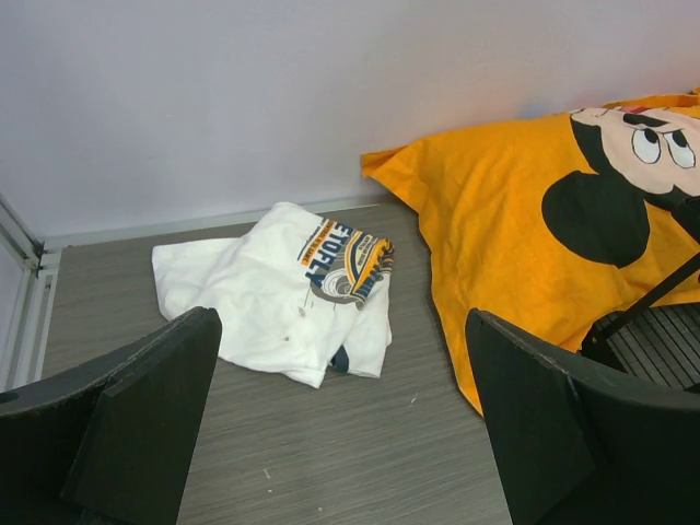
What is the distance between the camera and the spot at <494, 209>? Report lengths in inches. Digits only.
22.1

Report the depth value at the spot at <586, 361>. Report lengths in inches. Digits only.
3.8

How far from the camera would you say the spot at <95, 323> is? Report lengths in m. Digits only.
0.547

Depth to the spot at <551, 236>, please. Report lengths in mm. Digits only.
523

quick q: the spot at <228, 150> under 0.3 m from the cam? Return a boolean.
false

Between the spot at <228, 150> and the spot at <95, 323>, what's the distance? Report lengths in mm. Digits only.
289

